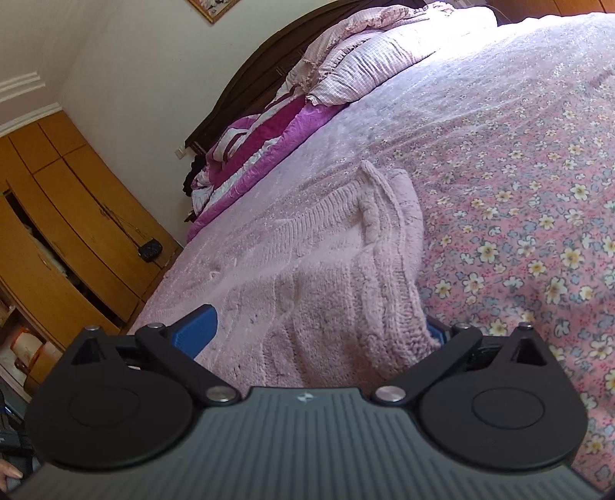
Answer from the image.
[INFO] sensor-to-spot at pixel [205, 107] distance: 80 inches.
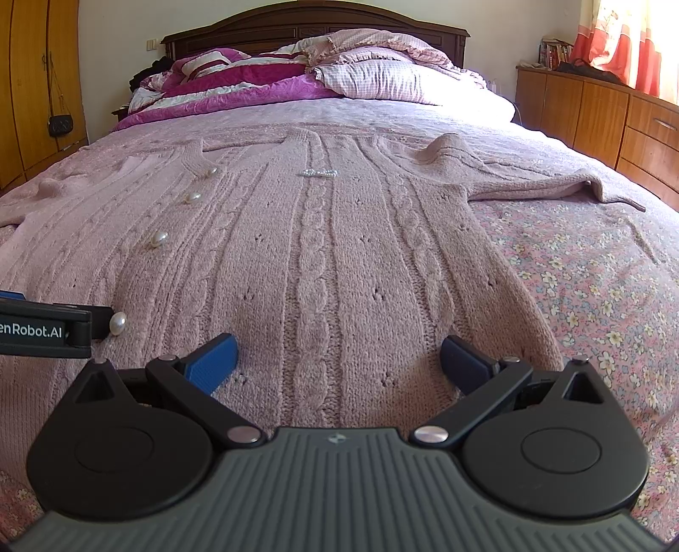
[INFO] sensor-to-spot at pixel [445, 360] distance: 5 inches.
